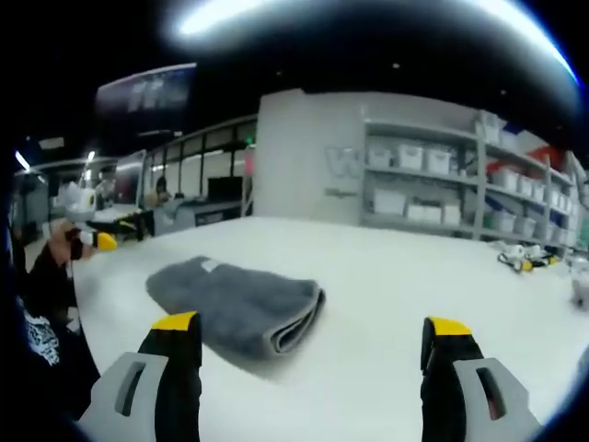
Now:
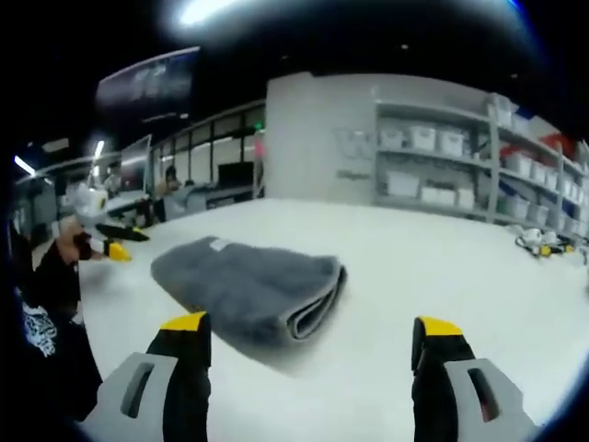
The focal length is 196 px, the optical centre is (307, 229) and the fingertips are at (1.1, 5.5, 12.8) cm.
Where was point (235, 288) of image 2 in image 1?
[226, 308]
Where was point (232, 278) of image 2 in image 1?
[223, 298]
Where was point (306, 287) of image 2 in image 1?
[291, 307]
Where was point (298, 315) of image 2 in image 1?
[280, 332]
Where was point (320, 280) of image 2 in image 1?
[303, 301]
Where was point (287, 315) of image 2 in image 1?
[271, 333]
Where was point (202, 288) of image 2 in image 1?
[195, 307]
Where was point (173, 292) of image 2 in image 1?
[168, 309]
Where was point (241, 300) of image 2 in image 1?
[232, 319]
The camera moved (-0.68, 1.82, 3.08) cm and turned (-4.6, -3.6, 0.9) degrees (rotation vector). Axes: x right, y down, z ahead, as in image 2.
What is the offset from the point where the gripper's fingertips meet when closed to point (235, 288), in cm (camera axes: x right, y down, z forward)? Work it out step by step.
In image 1: (226, 308)
Lens distortion: too large to triangulate
Estimated depth ≈ 23.5 cm
Right of the camera ≈ -9.5 cm
Down from the camera ≈ 7.7 cm
From the fingertips = (right, down, depth) − fingertips = (-9.5, 7.7, 23.5) − (1.1, 5.5, 12.8) = (-10.6, 2.2, 10.7) cm
Is that point where the fingertips would close? no
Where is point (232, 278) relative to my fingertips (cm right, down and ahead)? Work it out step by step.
In image 1: (223, 298)
Lens distortion: too large to triangulate
Estimated depth ≈ 26.2 cm
Right of the camera ≈ -10.9 cm
Down from the camera ≈ 7.1 cm
From the fingertips = (right, down, depth) − fingertips = (-10.9, 7.1, 26.2) − (1.1, 5.5, 12.8) = (-12.0, 1.6, 13.4) cm
Is that point where the fingertips would close? no
